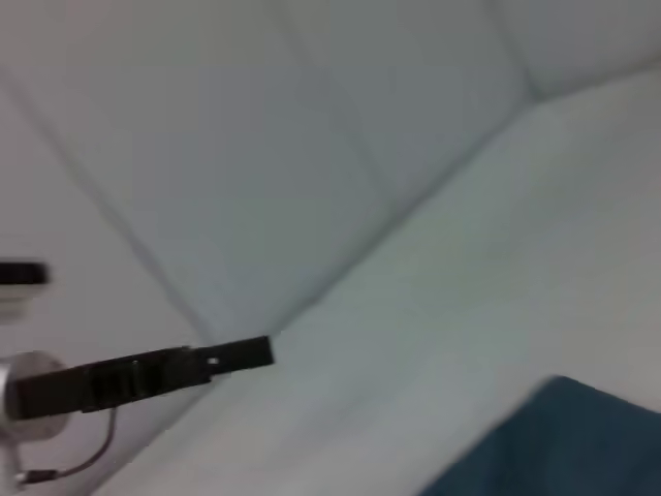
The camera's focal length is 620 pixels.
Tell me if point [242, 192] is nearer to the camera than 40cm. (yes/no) no
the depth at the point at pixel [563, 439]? 41.1cm
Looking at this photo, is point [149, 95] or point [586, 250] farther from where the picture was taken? point [149, 95]
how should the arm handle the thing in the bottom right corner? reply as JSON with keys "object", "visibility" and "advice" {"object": "dark blue item, identity unclear", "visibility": "partly out of frame and blurry", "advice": "move the camera to see all of it before choosing a grasp, then close gently"}
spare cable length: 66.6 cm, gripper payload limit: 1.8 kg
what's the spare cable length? 66.6 cm
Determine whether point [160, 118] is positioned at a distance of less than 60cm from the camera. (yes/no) no
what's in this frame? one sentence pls A blurry, tilted view of a plain white surface against pale grey panels, with black gripper fingers at the left and part of a dark blue item at the lower right.
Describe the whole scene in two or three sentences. A wide white surface runs diagonally across the view and meets a light grey panelled backdrop with darker seams. Part of a dark teal-blue item shows in the bottom right corner, too blurred to identify. Black gripper parts and a thin cable stick in from the left edge.
